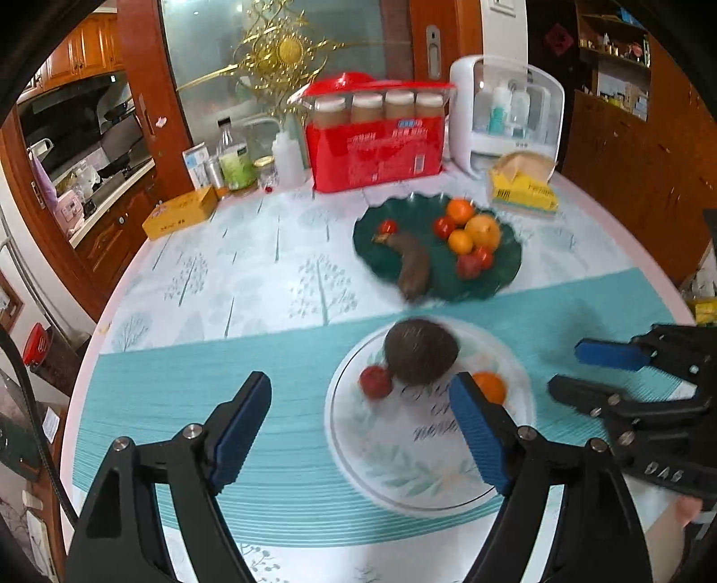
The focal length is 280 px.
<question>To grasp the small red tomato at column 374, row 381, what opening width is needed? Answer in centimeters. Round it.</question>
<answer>3 cm</answer>
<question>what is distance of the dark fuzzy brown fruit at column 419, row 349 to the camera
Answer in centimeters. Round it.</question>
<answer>22 cm</answer>
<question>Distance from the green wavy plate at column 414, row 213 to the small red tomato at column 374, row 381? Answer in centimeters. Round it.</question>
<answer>30 cm</answer>
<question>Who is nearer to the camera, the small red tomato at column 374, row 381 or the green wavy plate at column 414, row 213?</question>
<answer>the small red tomato</answer>
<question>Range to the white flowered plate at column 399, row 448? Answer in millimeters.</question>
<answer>213 mm</answer>
